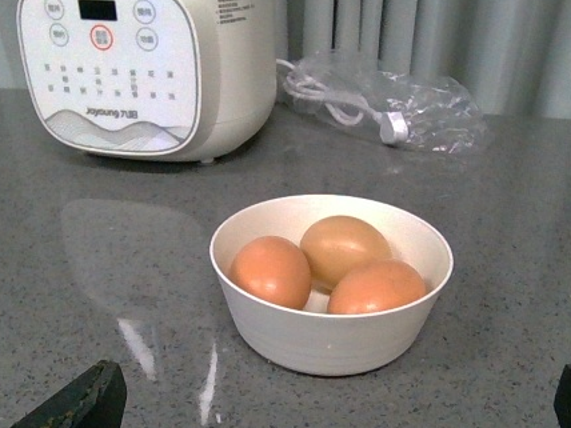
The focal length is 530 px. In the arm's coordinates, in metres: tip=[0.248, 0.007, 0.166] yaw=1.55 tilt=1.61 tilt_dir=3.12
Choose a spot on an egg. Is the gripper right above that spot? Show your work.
Egg: at (270, 268)
Going straight down, the gripper lands: below the image
Gap right in the image ≈ -0.019 m
Gap up in the image ≈ 0.148 m
Image right, in the arm's axes = (cos(yaw), sin(yaw)) = (cos(1.55), sin(1.55)) = (0.021, 1.000)
Image up, in the arm's axes = (-sin(yaw), cos(yaw)) = (-1.000, 0.021)
Move = gap right × image right + gap up × image up = -0.019 × (0.021, 1.000) + 0.148 × (-1.000, 0.021) = (-0.148, -0.016) m
New position = tip + move = (0.248, 0.007) + (-0.148, -0.016) = (0.100, -0.009) m
Length of the move = √((-0.148)² + (-0.016)²) = 0.149 m
Lined up (within 0.02 m)? 0.149 ≥ 0.02, so no
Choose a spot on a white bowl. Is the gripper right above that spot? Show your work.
White bowl: at (311, 342)
Going straight down, the gripper lands: below the image
Gap right in the image ≈ 0.000 m
Gap up in the image ≈ 0.107 m
Image right, in the arm's axes = (cos(yaw), sin(yaw)) = (cos(1.55), sin(1.55)) = (0.021, 1.000)
Image up, in the arm's axes = (-sin(yaw), cos(yaw)) = (-1.000, 0.021)
Move = gap right × image right + gap up × image up = 0.000 × (0.021, 1.000) + 0.107 × (-1.000, 0.021) = (-0.107, 0.002) m
New position = tip + move = (0.248, 0.007) + (-0.107, 0.002) = (0.141, 0.009) m
Length of the move = √((-0.107)² + 0.002²) = 0.107 m
Lined up (within 0.02 m)? 0.107 ≥ 0.02, so no
